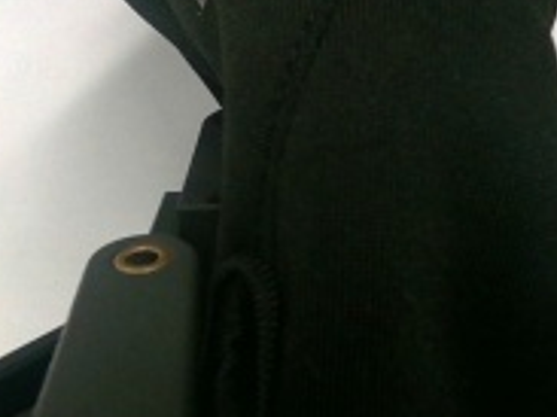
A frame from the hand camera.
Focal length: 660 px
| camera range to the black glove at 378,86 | 7.3 centimetres. |
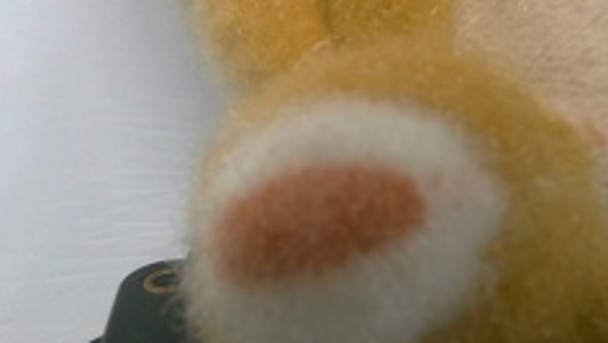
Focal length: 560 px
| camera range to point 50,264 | 12.2 centimetres. |
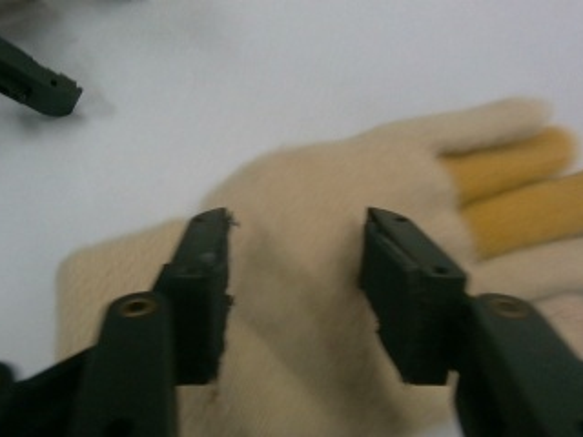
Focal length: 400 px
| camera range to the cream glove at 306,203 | 12.8 centimetres. |
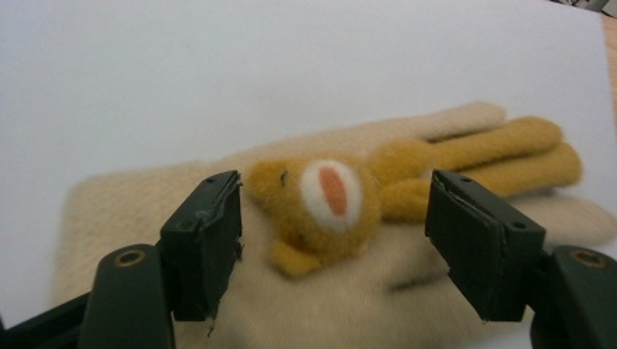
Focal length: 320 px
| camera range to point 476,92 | 18.3 centimetres. |
